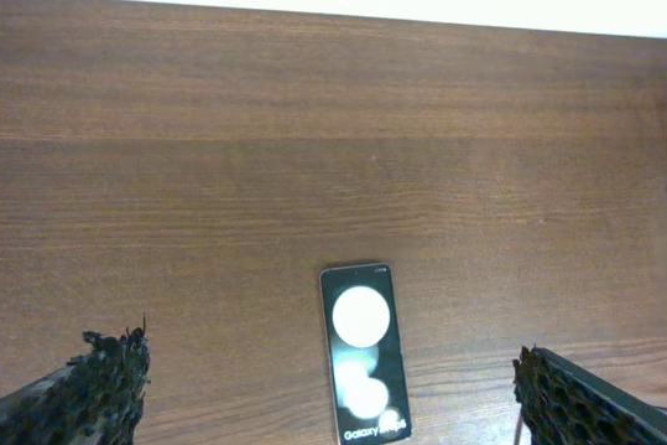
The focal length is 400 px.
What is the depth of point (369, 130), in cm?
43.2
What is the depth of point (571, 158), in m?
0.487
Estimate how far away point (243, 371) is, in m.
0.357
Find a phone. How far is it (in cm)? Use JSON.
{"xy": [365, 348], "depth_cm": 38.0}
